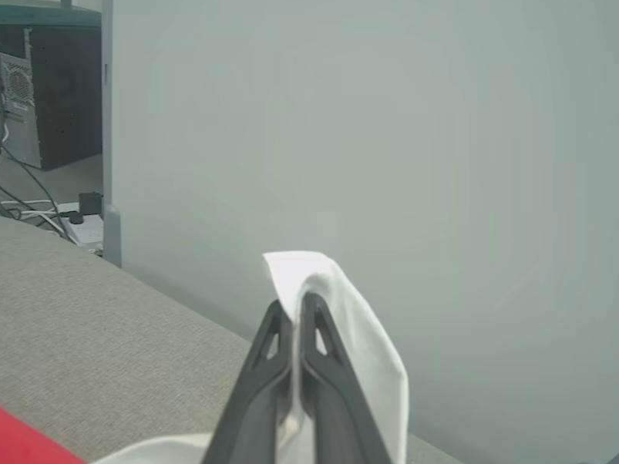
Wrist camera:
How much is the distance from the dark computer case @ [41, 100] to pixel [11, 437]? No need to be exact.
=> Close to 95 cm.
Please tell me the depth of the dark computer case @ [41, 100] as seen from the camera. No need to be exact.
=> 90 cm or so.
Which is nearest the camera out of pixel [20, 262] and pixel [180, 418]?
=> Pixel [180, 418] is nearer.
Check which of pixel [11, 437] and pixel [218, 371] is farther from the camera.
=> It would be pixel [218, 371].
How far is pixel [7, 280] from pixel [20, 262]? No need to be exact.
=> It's about 3 cm.
Looking at this photo, what's the depth of pixel [11, 32]? No need to be exact.
=> Its depth is about 82 cm.
